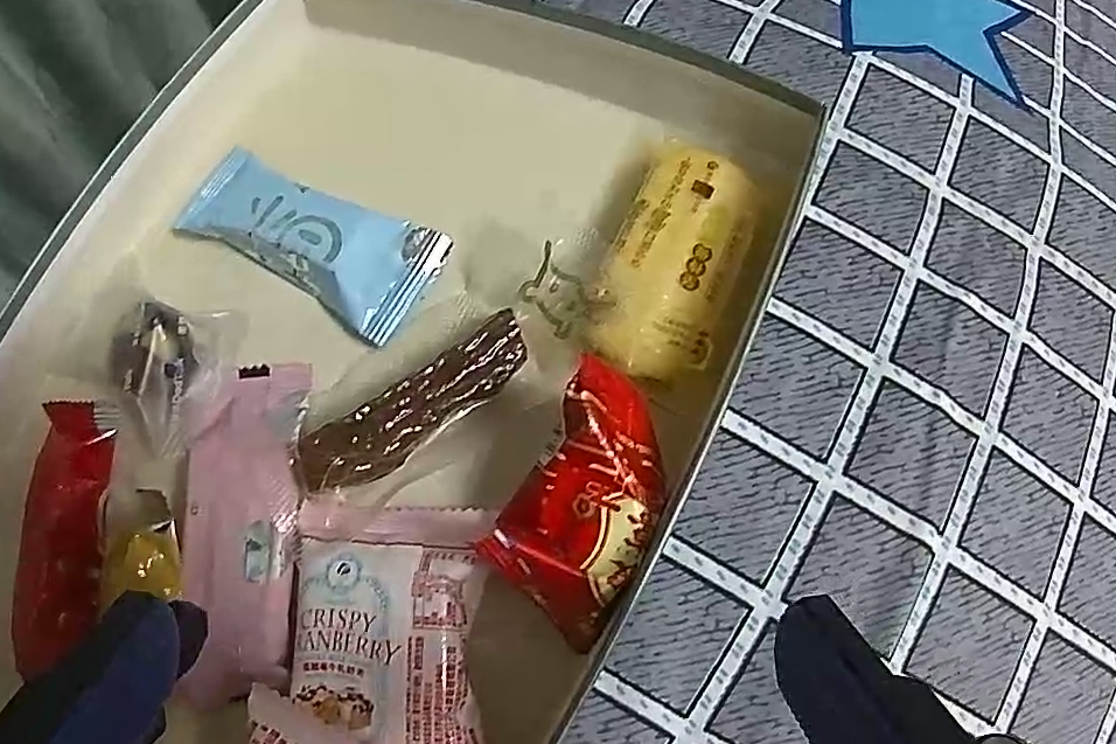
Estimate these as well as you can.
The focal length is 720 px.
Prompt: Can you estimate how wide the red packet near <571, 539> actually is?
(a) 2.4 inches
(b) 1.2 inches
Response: b

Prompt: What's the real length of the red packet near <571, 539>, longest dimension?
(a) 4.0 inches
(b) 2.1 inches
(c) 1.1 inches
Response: b

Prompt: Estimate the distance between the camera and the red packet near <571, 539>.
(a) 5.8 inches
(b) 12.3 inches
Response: a

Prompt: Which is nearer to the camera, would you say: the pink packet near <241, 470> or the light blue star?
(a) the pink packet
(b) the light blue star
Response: a

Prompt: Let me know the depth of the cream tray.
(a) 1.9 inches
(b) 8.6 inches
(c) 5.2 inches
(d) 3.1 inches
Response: b

